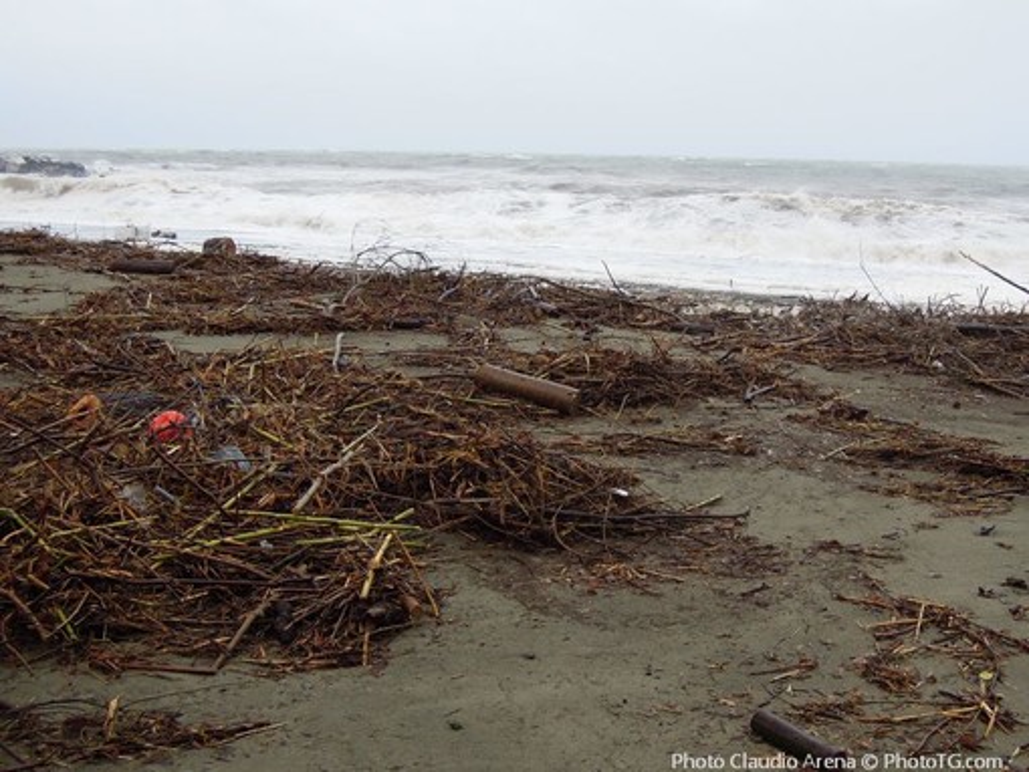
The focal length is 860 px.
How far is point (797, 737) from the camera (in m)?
1.77
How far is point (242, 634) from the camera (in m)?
2.16
